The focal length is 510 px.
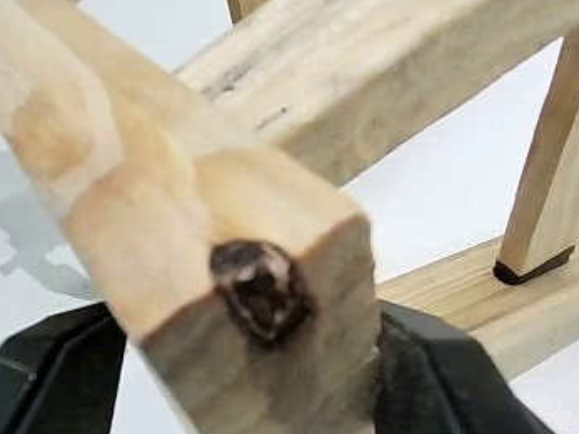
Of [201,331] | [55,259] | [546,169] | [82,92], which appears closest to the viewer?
[201,331]

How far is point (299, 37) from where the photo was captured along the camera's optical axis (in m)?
0.099

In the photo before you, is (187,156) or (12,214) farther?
(12,214)

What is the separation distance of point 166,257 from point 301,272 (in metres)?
0.017

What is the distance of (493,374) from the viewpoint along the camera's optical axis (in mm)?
69

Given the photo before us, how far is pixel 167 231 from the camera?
0.063m

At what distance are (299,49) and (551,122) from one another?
10.2 cm

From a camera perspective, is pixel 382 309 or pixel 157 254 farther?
pixel 382 309

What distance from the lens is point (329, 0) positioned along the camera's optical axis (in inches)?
4.07

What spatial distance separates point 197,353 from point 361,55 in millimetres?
58

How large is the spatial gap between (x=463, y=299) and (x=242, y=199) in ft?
0.541

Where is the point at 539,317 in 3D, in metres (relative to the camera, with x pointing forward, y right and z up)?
(0.196, 0.094, -0.039)

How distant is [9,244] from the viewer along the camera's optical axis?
337 mm

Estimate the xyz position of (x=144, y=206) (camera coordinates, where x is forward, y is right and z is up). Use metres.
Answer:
(0.066, -0.019, 0.001)

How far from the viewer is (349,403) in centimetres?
8.2

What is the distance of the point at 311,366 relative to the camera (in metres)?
0.071

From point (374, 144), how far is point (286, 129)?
0.018 meters

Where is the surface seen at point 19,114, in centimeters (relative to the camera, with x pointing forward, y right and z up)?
(8.9, -4.8, 1.8)

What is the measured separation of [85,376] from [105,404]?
0.46 inches

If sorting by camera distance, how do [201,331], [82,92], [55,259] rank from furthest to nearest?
[55,259] → [82,92] → [201,331]

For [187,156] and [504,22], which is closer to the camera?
[187,156]

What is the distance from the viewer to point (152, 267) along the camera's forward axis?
60mm

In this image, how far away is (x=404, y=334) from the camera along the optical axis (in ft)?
0.253
